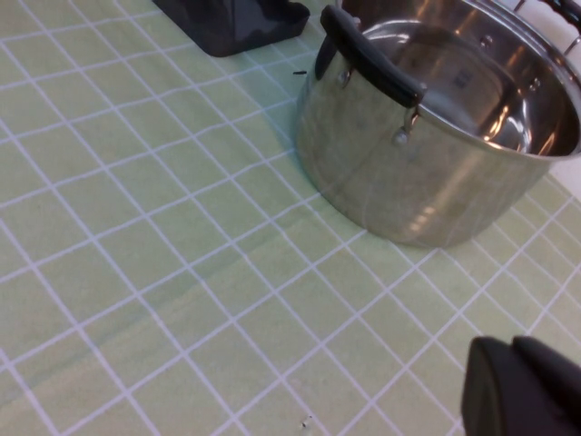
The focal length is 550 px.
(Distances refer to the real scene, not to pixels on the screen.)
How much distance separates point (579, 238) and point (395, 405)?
1.007ft

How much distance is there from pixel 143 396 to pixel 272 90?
0.306m

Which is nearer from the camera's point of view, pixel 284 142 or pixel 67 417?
pixel 67 417

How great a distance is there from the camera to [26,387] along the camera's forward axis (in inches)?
11.64

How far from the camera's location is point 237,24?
0.526 m

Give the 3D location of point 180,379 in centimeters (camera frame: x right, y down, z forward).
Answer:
(-6.4, 8.8, 32.7)

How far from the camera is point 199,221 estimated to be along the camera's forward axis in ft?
1.304

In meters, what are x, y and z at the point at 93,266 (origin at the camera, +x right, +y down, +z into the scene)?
(-0.122, 0.023, 0.348)

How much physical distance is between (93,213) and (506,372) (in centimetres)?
32.2

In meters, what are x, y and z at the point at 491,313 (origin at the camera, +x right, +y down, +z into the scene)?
(0.165, 0.068, 0.452)

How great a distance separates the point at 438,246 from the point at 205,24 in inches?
11.40

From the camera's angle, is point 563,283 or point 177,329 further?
point 563,283

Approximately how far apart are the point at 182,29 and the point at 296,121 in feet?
0.469

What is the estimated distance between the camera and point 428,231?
1.447 feet

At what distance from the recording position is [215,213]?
40.7cm

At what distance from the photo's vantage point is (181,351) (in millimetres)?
337

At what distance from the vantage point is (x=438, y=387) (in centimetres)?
39.1

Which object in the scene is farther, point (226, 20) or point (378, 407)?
point (226, 20)

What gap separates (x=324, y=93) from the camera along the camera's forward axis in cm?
41.4

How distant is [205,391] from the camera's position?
329mm

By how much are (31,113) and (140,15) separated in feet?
0.524
